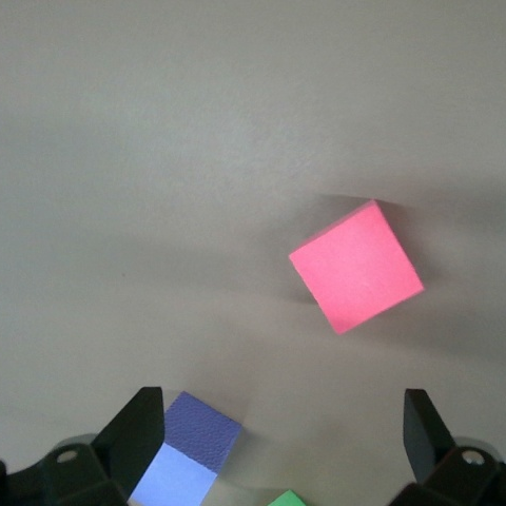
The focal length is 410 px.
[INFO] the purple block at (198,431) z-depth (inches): 12.6
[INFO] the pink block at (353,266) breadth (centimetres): 6.1
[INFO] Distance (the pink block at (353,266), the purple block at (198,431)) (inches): 7.4
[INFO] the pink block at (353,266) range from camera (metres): 0.249
